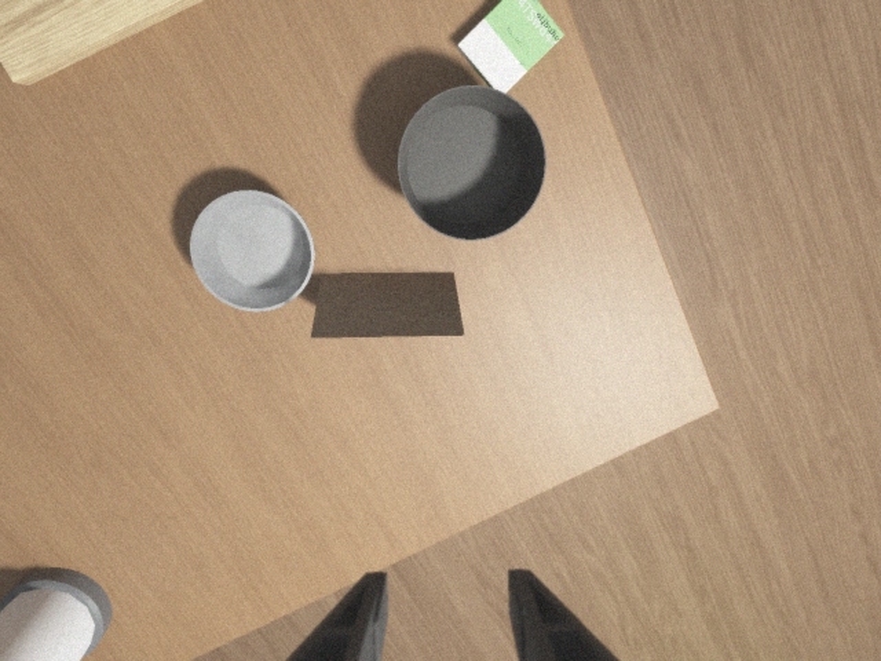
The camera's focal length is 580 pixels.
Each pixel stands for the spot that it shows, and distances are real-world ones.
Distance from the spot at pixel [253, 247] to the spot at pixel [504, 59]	9.3 in
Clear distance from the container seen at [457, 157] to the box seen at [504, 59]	0.4 in
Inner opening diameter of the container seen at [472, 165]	4.0 in
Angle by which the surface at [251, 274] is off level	0°
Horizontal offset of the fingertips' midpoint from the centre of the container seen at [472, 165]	3.9 in
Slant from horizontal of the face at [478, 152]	0°
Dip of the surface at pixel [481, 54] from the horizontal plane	0°
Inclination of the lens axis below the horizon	74°
